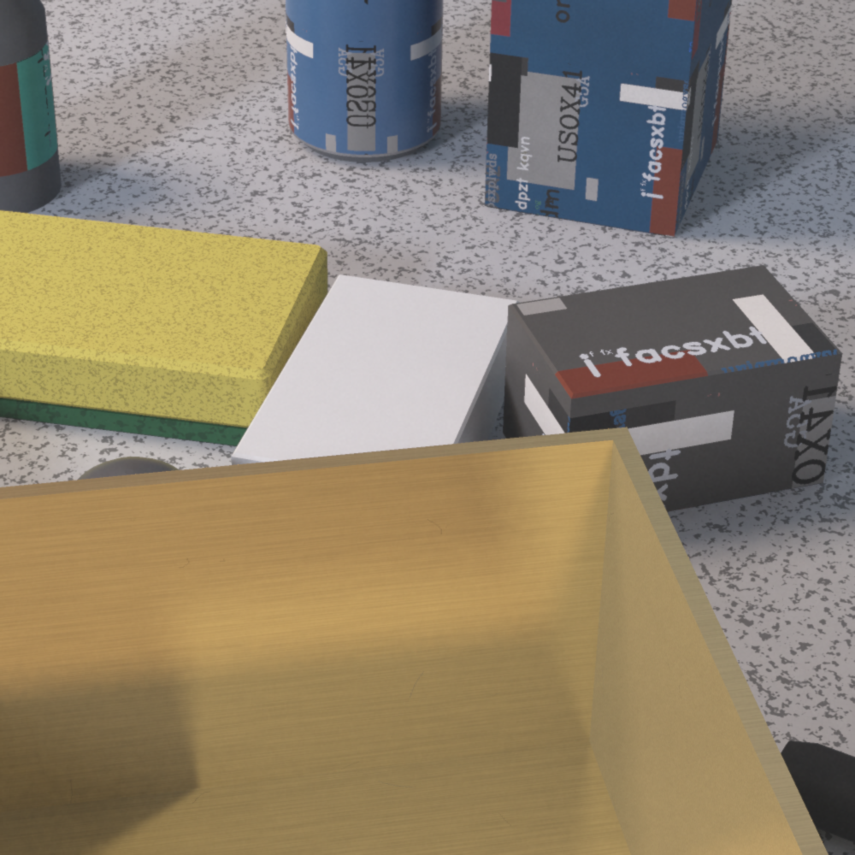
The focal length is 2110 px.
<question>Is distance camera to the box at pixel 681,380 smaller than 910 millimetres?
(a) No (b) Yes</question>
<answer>b</answer>
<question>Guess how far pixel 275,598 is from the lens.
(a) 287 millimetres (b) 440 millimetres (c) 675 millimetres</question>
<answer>b</answer>
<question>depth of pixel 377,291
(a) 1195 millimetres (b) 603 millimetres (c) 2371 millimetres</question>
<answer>b</answer>
